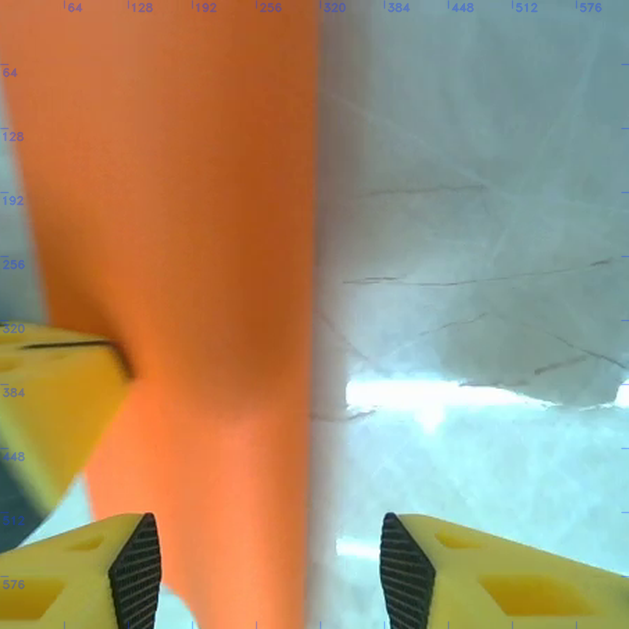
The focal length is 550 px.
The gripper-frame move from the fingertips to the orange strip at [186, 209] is 0.02 m to the left, 0.04 m up and 0.05 m forward.
